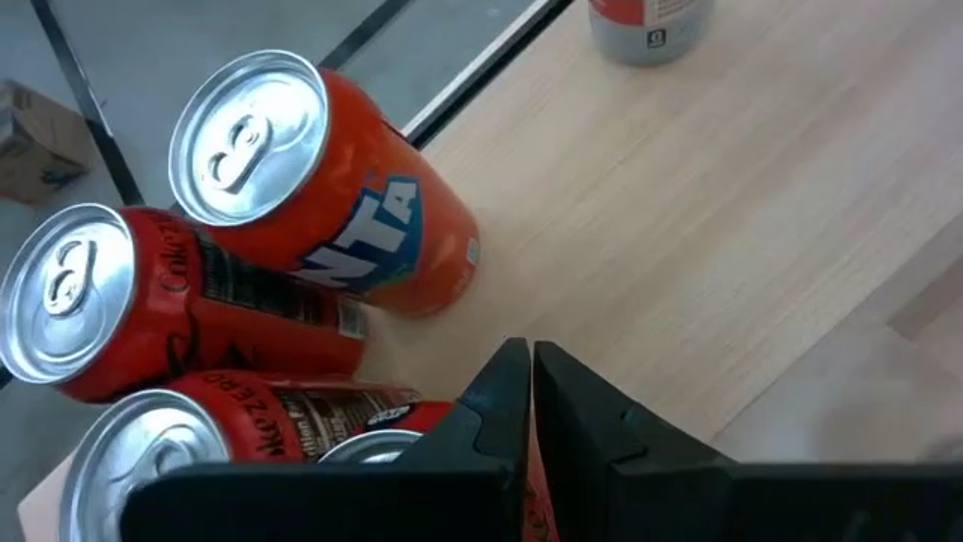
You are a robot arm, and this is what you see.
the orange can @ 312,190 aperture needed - 57 millimetres.
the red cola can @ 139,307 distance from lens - 134 millimetres.
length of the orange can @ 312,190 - 124 millimetres.
